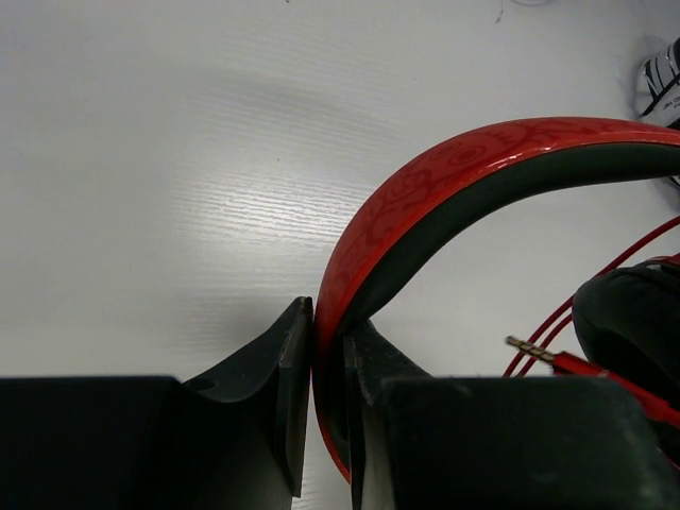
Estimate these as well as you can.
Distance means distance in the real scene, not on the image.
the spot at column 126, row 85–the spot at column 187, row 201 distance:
7.5 centimeters
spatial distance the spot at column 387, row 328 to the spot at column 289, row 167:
12.8 centimeters
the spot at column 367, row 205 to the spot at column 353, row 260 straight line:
1.9 centimeters
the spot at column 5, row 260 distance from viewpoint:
20.4 centimeters
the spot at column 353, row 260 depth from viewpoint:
10.8 centimeters
